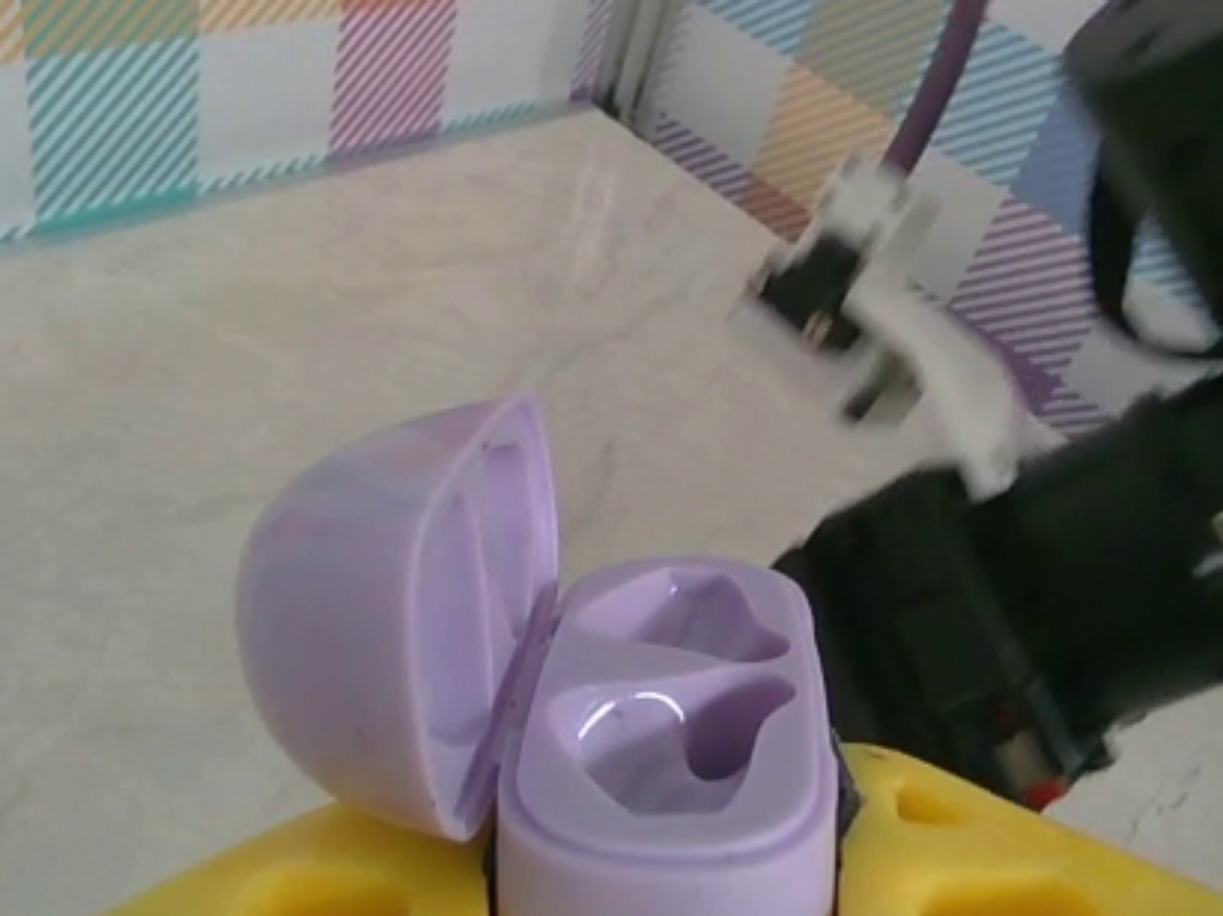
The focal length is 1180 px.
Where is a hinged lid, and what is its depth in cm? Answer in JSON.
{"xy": [398, 577], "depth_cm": 6.5}
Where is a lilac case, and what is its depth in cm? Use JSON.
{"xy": [636, 720], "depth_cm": 7.7}
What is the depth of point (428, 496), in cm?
7.0
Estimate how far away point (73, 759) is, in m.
0.374
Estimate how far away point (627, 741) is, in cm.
7.7
